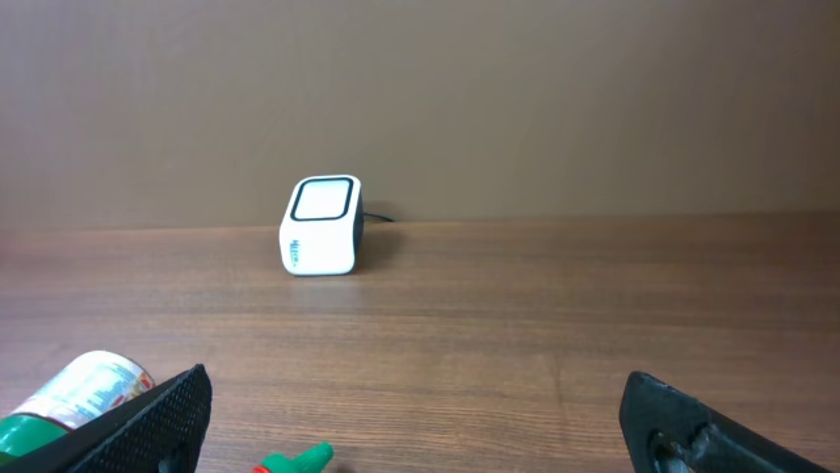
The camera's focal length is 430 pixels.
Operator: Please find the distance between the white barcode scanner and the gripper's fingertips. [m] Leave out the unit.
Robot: 0.422
